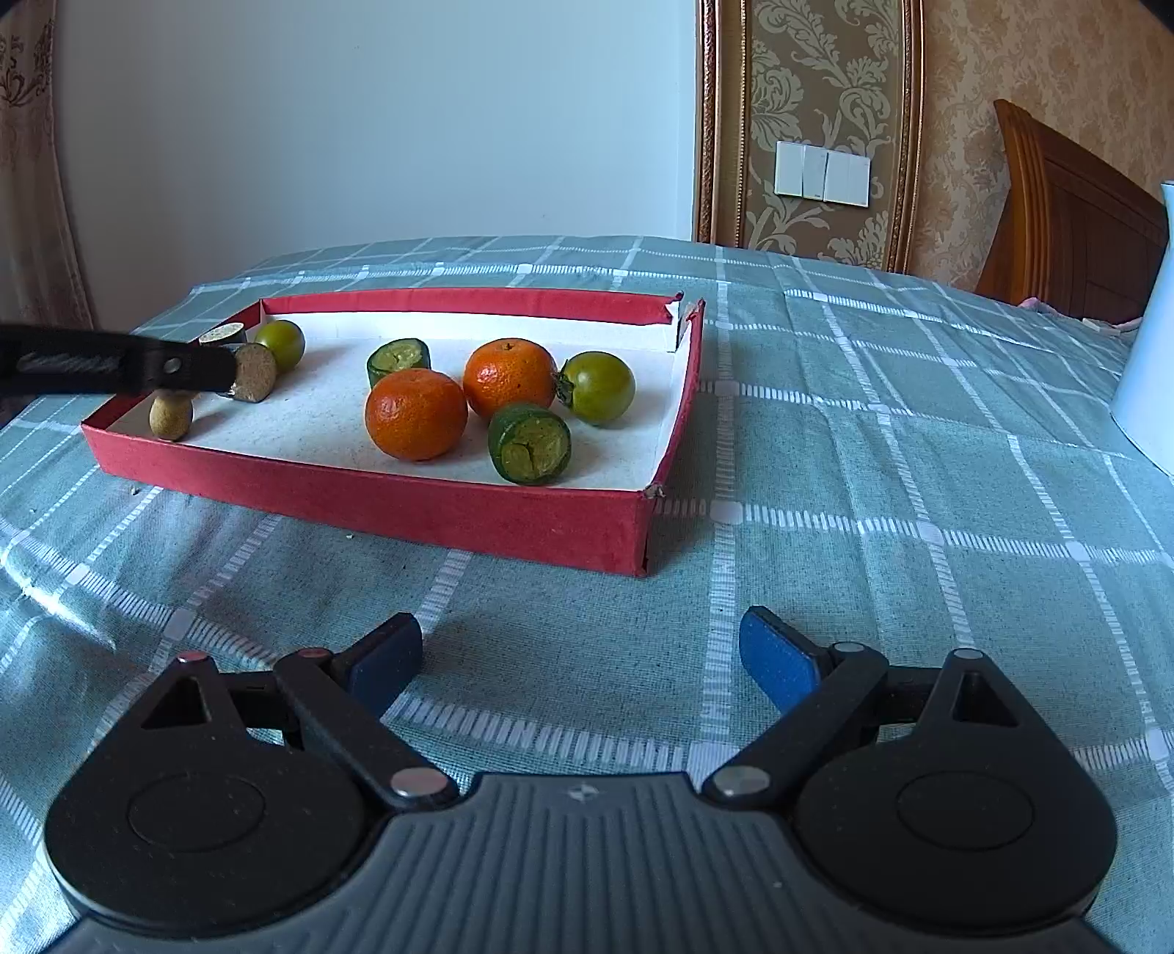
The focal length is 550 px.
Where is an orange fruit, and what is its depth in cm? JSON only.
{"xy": [417, 415], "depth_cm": 21.2}
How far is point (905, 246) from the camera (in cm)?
76.5
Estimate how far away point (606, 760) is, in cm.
12.3
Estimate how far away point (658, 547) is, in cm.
18.7
